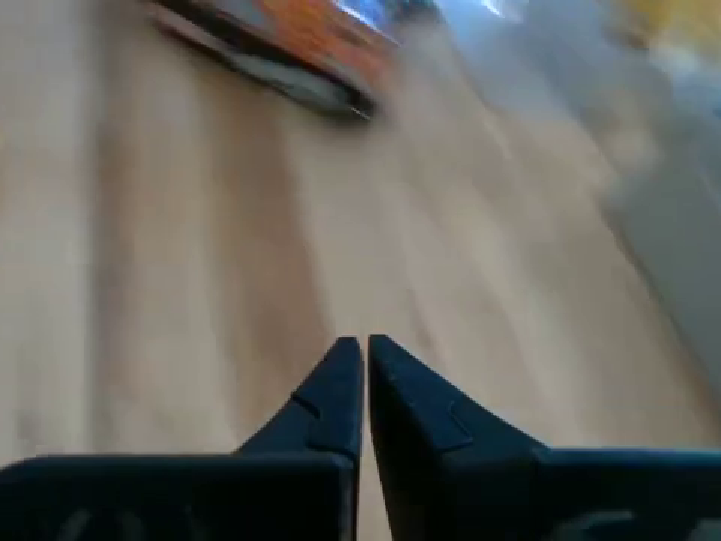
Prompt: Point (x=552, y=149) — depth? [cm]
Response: Around 31.9cm

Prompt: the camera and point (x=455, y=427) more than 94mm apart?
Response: Nope

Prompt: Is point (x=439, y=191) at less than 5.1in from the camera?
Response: Nope

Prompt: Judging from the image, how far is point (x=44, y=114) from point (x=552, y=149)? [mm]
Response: Around 282mm

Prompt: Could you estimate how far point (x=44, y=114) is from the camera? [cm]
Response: Around 18.8cm

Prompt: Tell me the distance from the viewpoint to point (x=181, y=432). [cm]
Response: Around 15.2cm

